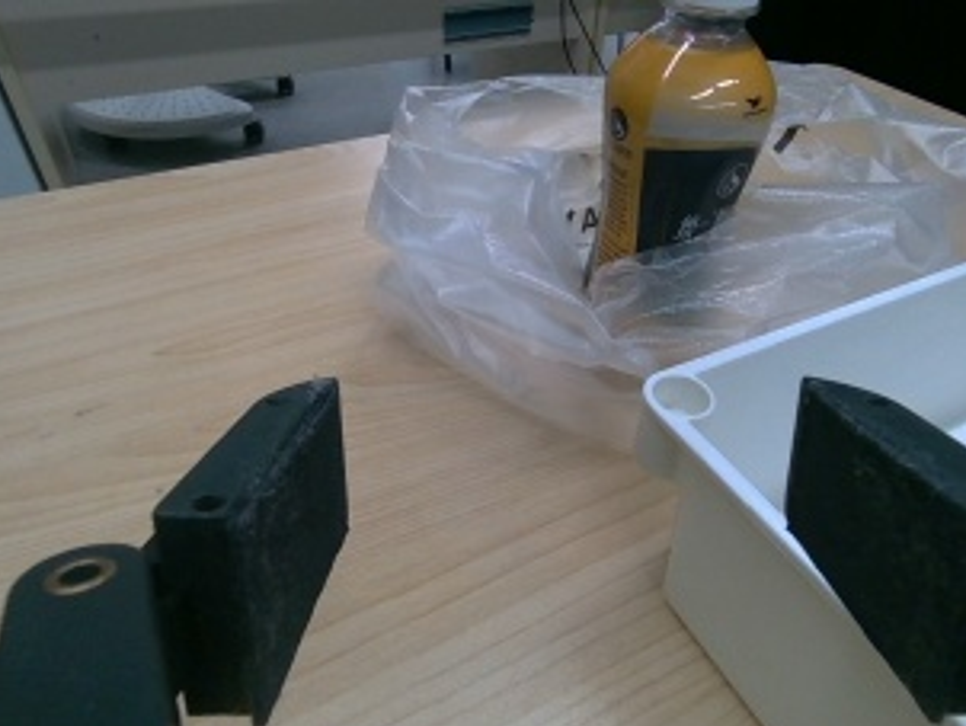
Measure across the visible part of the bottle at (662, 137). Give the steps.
True size ≈ 5.0 cm
Edges: (607, 132), (757, 147)
Size in the image = √((757 − 607)² + (147 − 132)²) = 151 px
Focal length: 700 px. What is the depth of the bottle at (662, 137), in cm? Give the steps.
Depth = focal length × true size ÷ size in the image = 700 × 5.0 ÷ 151 = 23.2 cm
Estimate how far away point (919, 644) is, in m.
0.074
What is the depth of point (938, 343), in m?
0.254
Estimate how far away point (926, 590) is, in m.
0.073
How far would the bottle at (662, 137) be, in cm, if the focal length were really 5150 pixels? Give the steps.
Depth = focal length × true size ÷ size in the image = 5150 × 5.0 ÷ 151 = 170.5 cm
